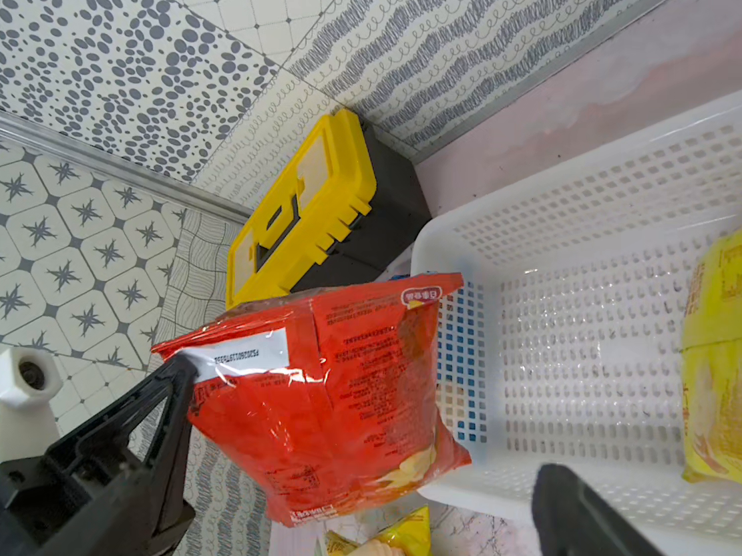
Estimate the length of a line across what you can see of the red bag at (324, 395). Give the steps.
Actual span ≈ 12.7 cm
Opposite edges: (303, 292), (349, 512)
Span in the image = √((349 − 303)² + (512 − 292)²) = 225 px
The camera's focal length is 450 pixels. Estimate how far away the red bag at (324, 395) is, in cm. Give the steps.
Depth = focal length × actual span / span in the image = 450 × 12.7 / 225 = 25.4 cm
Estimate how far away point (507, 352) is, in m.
0.500
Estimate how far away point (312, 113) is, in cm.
71.6
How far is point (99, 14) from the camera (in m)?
0.587
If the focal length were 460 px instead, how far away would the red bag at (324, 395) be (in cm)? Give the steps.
Depth = focal length × actual span / span in the image = 460 × 12.7 / 225 = 26.0 cm
